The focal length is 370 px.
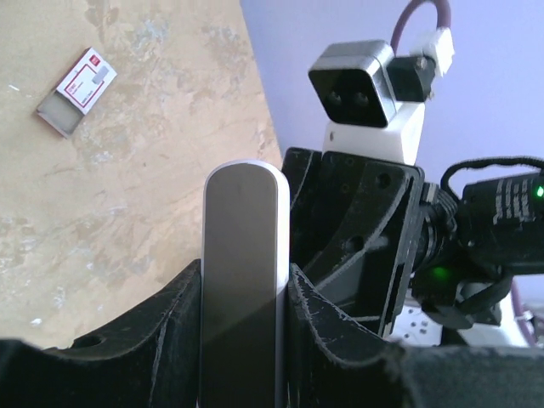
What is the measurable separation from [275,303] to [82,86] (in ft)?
1.267

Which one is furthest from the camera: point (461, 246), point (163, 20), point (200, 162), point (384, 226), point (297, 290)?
point (200, 162)

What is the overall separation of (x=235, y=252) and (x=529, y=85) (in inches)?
23.69

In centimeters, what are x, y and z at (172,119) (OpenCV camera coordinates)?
(-14.2, -12.0, 51.9)

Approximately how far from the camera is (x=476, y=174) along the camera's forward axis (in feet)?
2.062

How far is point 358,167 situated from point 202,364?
0.129 m

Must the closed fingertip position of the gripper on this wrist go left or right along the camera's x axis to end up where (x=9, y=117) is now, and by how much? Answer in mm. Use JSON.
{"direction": "left", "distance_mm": 244}

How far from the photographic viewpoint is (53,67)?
379 millimetres

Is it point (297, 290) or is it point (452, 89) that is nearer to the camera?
point (297, 290)

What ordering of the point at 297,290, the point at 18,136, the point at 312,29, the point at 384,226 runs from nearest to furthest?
the point at 297,290
the point at 384,226
the point at 18,136
the point at 312,29

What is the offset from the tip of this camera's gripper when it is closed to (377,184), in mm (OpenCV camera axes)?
(62, -35, 31)

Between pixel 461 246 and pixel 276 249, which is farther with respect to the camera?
pixel 461 246

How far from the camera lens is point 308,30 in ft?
2.074

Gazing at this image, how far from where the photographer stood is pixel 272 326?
0.111 meters

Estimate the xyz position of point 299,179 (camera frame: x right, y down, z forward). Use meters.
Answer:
(0.015, -0.013, 0.206)

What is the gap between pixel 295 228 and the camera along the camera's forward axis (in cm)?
20.4

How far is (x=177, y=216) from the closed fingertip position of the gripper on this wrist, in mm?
403

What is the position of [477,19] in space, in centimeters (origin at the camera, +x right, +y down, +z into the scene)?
(28.9, -26.0, 51.7)

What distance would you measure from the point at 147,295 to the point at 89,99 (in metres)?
0.257

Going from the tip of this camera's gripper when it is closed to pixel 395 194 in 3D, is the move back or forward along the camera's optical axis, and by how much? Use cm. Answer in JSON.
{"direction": "forward", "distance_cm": 2.3}

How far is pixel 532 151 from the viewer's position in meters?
0.587

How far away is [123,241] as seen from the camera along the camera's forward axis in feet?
1.495

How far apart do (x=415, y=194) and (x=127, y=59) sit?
16.17 inches

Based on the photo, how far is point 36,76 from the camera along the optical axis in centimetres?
36.6

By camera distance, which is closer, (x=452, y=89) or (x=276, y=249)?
(x=276, y=249)

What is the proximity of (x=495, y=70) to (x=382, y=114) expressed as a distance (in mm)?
467

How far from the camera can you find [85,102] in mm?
399
